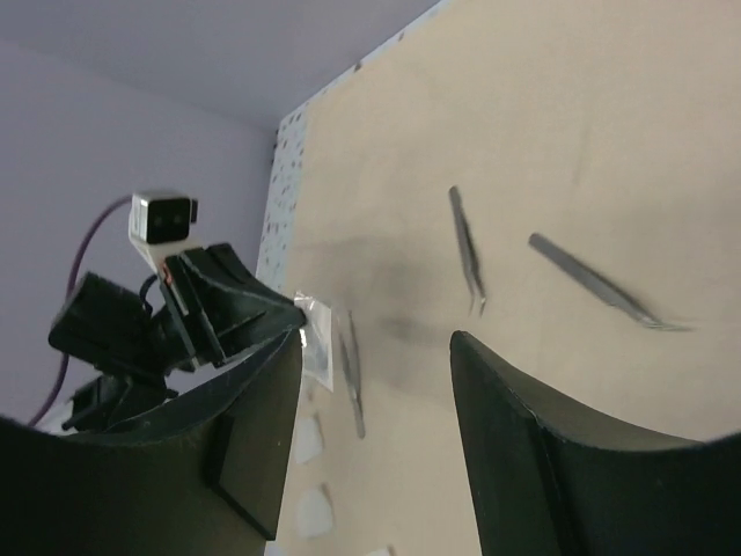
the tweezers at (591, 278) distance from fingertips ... 0.177 m
